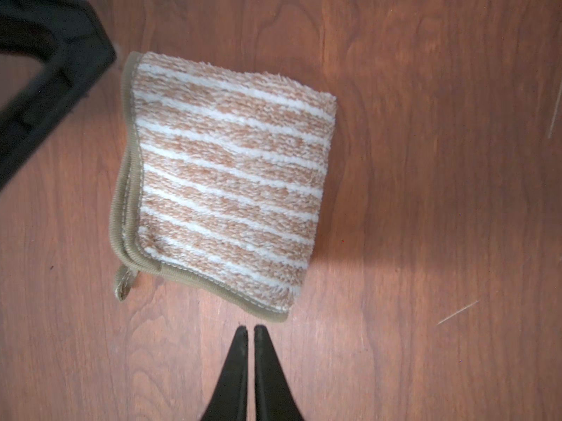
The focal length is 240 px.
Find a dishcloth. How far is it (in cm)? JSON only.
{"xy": [217, 200], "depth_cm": 15.5}
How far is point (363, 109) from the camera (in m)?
0.144
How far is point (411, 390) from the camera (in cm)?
14.8
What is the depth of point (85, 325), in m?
0.200
